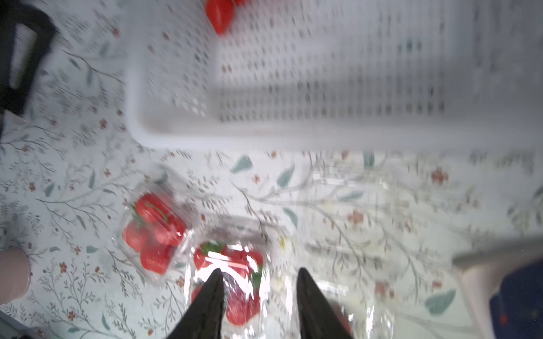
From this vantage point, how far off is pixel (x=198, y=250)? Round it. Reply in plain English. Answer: About 23 cm.
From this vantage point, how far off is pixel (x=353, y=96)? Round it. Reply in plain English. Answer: About 23 cm.
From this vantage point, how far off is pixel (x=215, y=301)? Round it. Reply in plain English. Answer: About 7 cm.
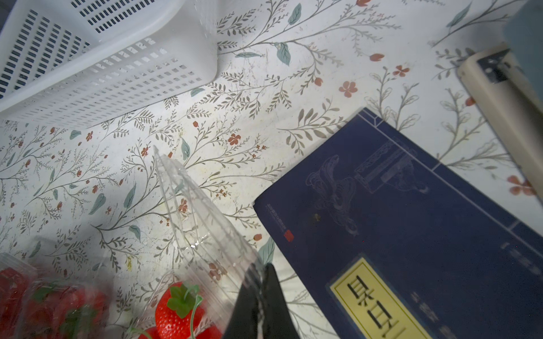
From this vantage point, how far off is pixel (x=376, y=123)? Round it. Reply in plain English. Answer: About 16 cm.
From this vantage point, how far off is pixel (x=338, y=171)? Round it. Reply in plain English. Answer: About 16 cm.
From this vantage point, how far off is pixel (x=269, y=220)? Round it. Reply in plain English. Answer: About 15 cm.
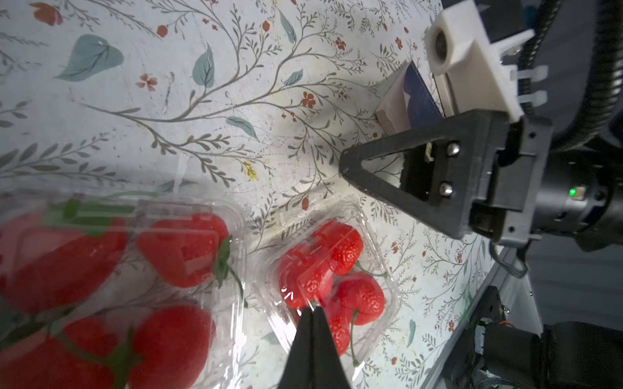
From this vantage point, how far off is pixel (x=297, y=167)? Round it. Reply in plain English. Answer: About 19 cm.
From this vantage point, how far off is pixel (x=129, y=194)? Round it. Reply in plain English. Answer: About 13 cm.
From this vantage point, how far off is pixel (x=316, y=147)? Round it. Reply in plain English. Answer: About 21 cm.
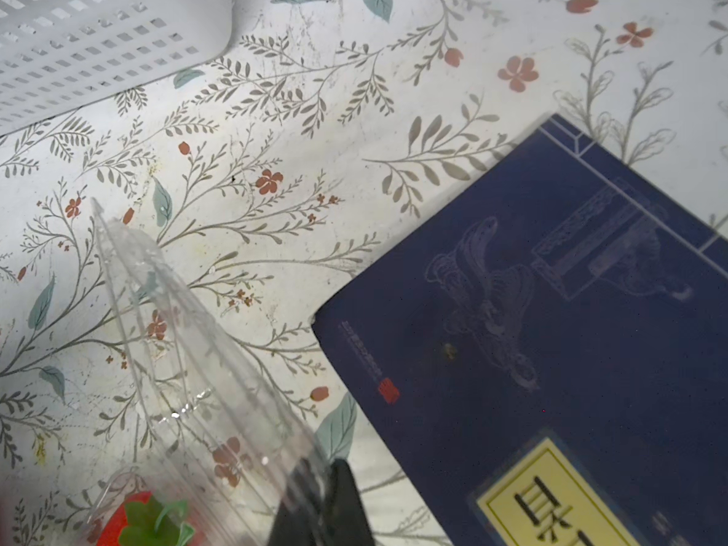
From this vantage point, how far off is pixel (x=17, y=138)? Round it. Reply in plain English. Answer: About 28 cm.
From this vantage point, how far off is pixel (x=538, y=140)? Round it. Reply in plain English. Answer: About 17 cm.
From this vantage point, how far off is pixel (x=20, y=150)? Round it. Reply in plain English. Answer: About 27 cm.
